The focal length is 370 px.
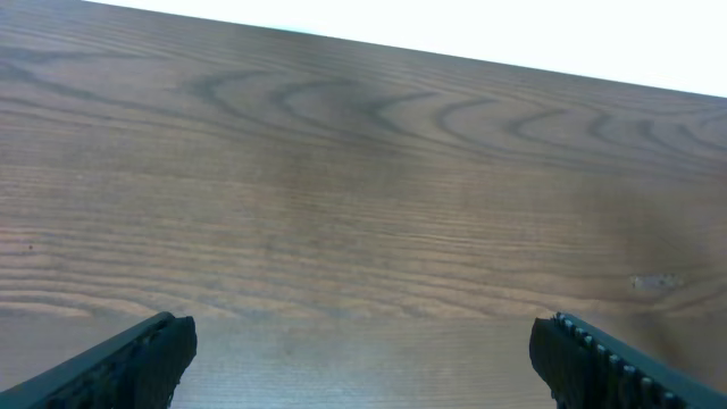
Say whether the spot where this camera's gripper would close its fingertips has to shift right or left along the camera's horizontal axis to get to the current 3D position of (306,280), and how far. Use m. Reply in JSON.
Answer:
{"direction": "left", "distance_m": 0.062}

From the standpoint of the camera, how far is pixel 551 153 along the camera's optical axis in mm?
505

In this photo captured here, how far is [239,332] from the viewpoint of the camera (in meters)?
0.362

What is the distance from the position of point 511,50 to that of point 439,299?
1.170 feet

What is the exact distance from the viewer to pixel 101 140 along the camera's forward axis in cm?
38.7

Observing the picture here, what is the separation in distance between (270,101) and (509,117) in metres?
0.319

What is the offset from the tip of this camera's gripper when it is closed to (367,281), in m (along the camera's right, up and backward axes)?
(0.002, -0.049, -0.307)

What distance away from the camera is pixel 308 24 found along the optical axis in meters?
0.467

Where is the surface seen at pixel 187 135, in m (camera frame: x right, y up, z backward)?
(-0.198, 0.077, -0.407)

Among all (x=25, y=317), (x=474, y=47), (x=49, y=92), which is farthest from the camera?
(x=474, y=47)

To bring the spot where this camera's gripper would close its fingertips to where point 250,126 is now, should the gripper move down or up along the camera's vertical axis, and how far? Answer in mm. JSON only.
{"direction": "up", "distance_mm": 124}

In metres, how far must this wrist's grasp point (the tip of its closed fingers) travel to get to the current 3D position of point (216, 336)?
0.313

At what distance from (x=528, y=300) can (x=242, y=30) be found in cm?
48.2

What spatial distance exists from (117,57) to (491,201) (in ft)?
1.552

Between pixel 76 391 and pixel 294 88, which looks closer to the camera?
pixel 76 391

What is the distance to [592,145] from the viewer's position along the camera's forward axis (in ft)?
1.719

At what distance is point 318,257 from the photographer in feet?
1.308

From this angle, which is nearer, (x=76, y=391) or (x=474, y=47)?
(x=76, y=391)

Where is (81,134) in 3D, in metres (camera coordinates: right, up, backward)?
(-0.300, 0.074, -0.384)

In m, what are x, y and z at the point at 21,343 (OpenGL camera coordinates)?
(-0.305, -0.122, -0.323)

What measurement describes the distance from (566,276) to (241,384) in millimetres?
390

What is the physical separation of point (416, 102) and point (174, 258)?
339 mm

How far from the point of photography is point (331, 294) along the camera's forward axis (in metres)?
0.390

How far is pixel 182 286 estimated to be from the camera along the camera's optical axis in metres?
0.363

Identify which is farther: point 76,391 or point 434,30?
point 434,30

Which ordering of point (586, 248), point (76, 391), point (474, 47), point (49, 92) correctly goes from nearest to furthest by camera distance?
1. point (76, 391)
2. point (49, 92)
3. point (586, 248)
4. point (474, 47)

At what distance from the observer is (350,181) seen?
432mm
